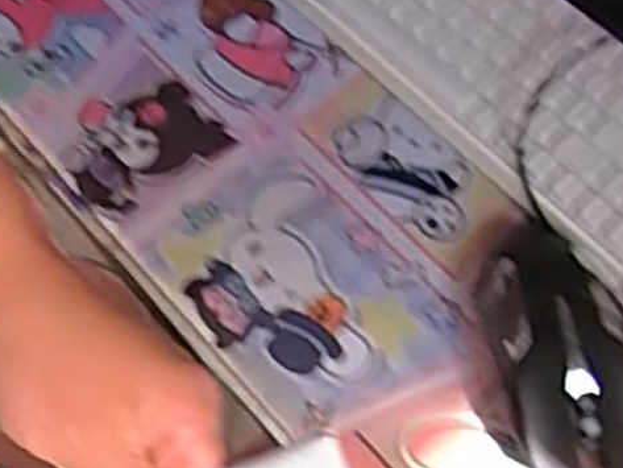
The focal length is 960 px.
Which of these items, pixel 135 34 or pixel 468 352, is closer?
pixel 468 352

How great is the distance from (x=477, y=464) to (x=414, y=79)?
0.655 ft

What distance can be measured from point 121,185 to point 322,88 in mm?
119

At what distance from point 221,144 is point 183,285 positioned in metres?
0.081

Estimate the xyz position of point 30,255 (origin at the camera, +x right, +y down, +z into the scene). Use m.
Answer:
(-0.092, 0.006, 0.336)

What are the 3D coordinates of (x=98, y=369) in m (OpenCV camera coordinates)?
(-0.066, 0.042, 0.321)

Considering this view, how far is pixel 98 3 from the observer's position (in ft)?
1.866

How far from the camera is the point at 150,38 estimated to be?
558 mm

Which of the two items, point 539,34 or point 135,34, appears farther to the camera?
point 135,34

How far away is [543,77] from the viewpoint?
49.0cm

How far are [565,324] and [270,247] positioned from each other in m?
0.156

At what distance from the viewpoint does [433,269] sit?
1.578 ft

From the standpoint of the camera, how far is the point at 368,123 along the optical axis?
52.1cm

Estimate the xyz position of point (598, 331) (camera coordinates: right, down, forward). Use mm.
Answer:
(130, 44, 428)

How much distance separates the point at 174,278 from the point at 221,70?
0.125 m

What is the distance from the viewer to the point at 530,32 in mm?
500

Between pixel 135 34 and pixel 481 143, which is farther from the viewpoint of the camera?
pixel 135 34

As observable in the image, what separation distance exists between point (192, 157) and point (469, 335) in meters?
0.175

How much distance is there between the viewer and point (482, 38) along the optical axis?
1.657 feet

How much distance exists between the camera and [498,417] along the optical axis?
1.472 feet

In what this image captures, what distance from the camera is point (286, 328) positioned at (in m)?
0.480
